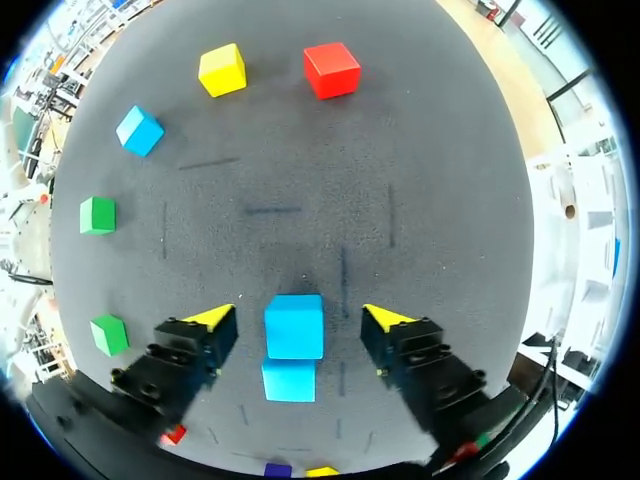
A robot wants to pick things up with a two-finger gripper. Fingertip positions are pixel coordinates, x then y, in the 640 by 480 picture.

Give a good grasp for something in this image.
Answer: [[256, 317], [340, 318]]

